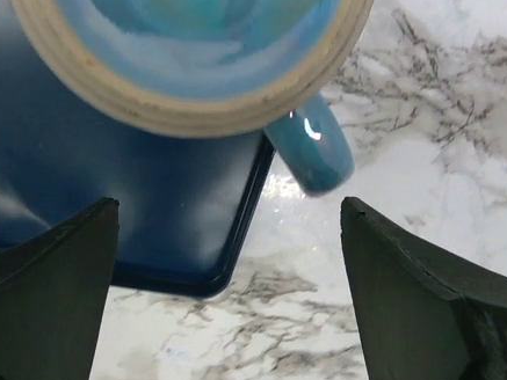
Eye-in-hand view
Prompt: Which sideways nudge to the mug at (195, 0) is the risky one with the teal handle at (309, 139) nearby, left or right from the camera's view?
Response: right

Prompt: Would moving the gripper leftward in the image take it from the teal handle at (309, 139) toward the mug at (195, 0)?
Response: yes

